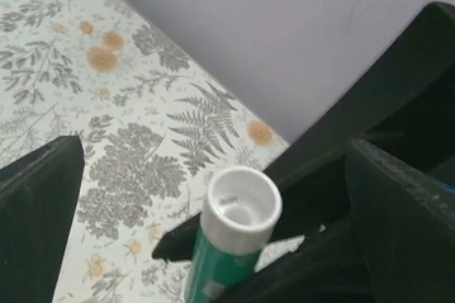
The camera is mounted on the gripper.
From the fingertips, the distance to the glue stick near [242, 208] comes to 2.6 centimetres.
